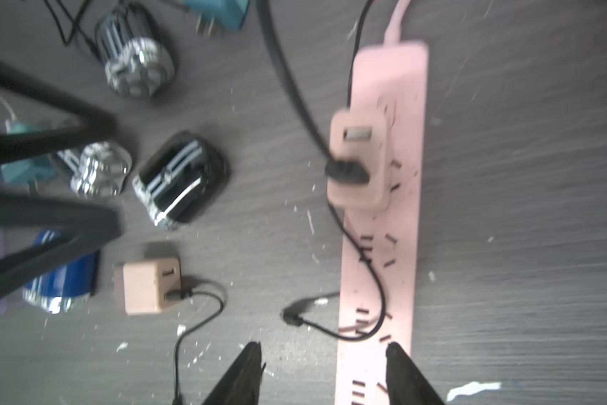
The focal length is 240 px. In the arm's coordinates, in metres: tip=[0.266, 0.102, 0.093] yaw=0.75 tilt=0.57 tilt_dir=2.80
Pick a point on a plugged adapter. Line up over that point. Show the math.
Plugged adapter: pixel (360, 133)
Going straight down, the gripper lands at: (358, 306)
Error right in the image ≈ 0.009 m
Error up in the image ≈ 0.086 m
Image right, in the arm's axes = (cos(yaw), sin(yaw)) = (cos(0.75), sin(0.75)) = (0.732, 0.682)
Image up, in the arm's axes = (-sin(yaw), cos(yaw)) = (-0.682, 0.732)
Move = error right · image right + error up · image up = 0.009 · (0.732, 0.682) + 0.086 · (-0.682, 0.732) = (-0.052, 0.069) m
Goal = tip + move = (0.266, 0.102) + (-0.052, 0.069) = (0.214, 0.171) m
Length of the move = √((-0.052)² + 0.069²) = 0.086 m
Lined up already (within 0.02 m)? 0.086 ≥ 0.02, so no
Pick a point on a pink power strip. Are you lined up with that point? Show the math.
Pink power strip: pixel (391, 67)
Going straight down, the gripper lands at: (358, 306)
Error right in the image ≈ 0.021 m
Error up in the image ≈ 0.137 m
Image right, in the arm's axes = (cos(yaw), sin(yaw)) = (cos(0.75), sin(0.75)) = (0.732, 0.682)
Image up, in the arm's axes = (-sin(yaw), cos(yaw)) = (-0.682, 0.732)
Move = error right · image right + error up · image up = 0.021 · (0.732, 0.682) + 0.137 · (-0.682, 0.732) = (-0.078, 0.115) m
Goal = tip + move = (0.266, 0.102) + (-0.078, 0.115) = (0.188, 0.217) m
Length of the move = √((-0.078)² + 0.115²) = 0.139 m
Lined up (within 0.02 m)? 0.139 ≥ 0.02, so no
